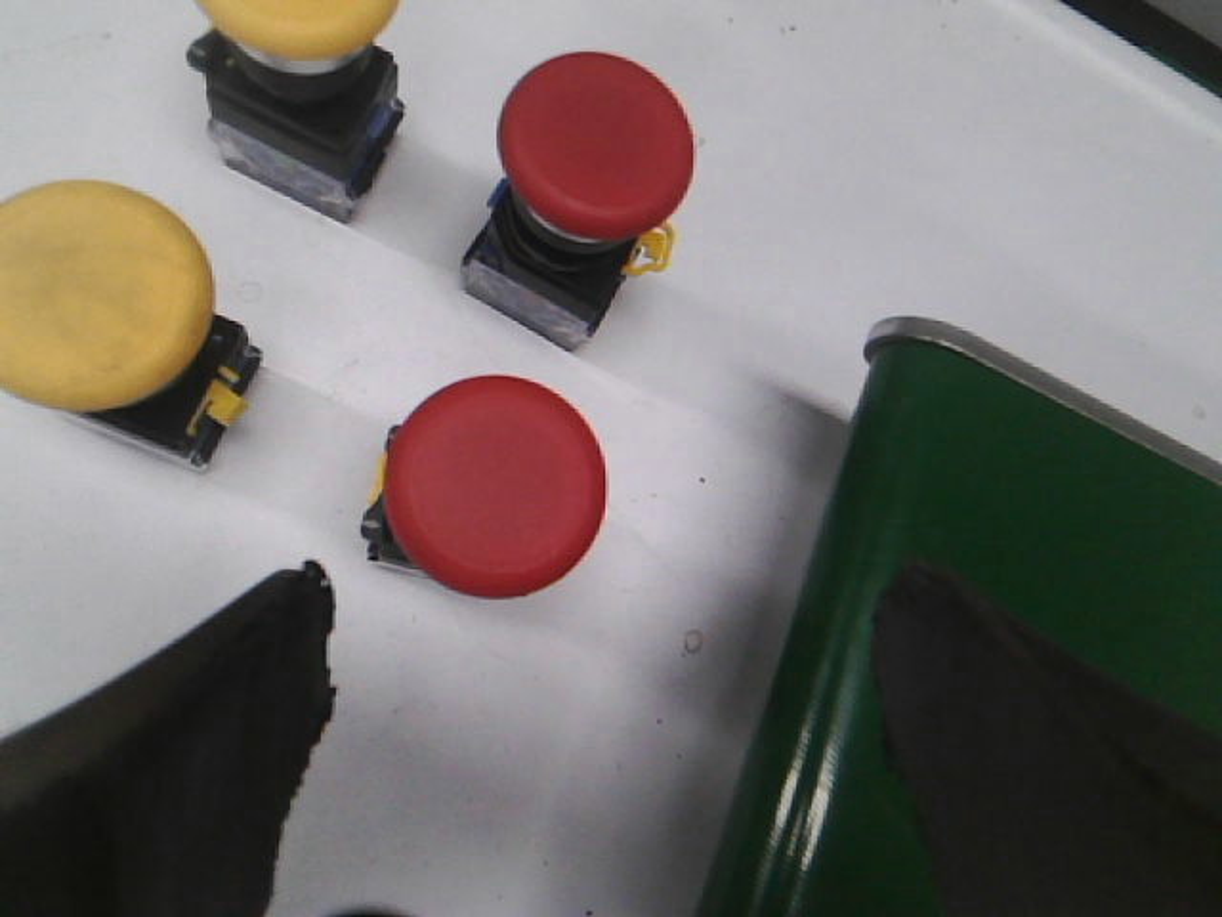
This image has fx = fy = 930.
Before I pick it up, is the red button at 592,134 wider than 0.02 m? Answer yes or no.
yes

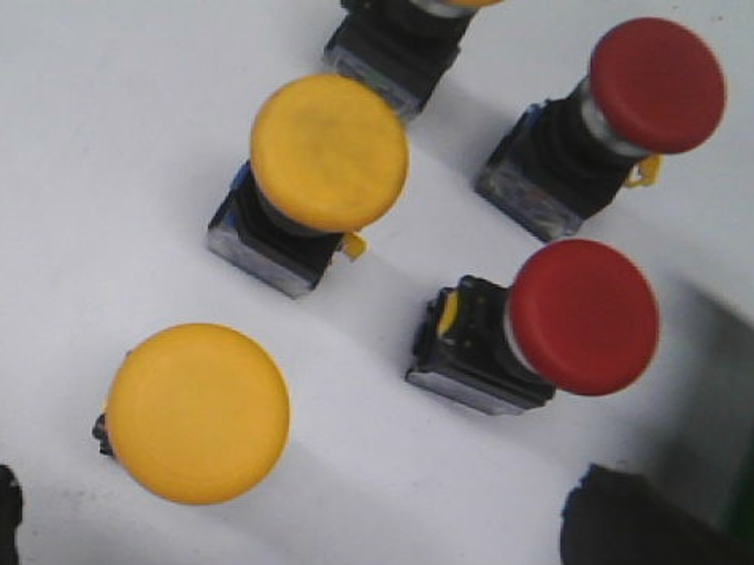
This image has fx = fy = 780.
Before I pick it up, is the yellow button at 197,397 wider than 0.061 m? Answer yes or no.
no

